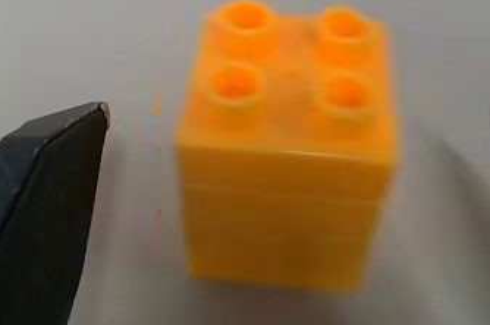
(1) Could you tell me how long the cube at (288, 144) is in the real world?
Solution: It comes to about 48mm.
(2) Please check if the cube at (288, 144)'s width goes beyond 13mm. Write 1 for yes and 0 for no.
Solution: 1
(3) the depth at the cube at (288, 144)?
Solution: That's 82mm.
